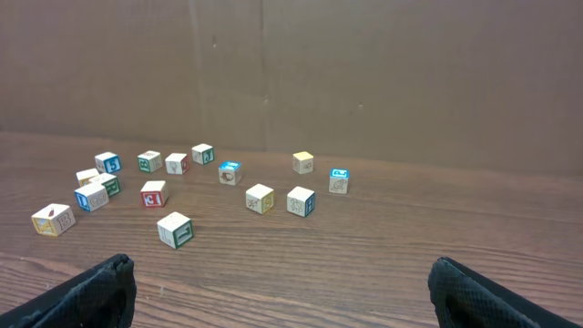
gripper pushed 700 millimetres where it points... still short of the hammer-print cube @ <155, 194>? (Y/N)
N.
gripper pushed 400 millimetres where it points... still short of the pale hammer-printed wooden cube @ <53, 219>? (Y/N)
N.
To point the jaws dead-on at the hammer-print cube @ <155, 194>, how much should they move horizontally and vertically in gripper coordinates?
8.0 inches left and 6.2 inches down.
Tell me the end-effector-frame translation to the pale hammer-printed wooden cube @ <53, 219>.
12.1 inches left, 6.0 inches down and 9.5 inches forward.
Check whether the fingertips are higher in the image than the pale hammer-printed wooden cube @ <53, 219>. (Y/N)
N.
